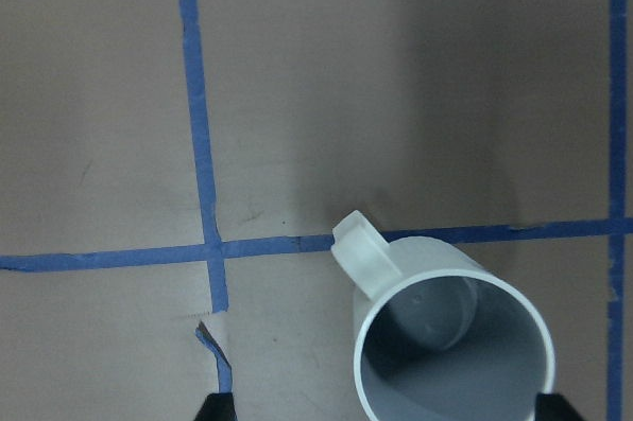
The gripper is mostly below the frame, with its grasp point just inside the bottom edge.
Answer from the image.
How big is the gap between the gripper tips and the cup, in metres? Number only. 0.140
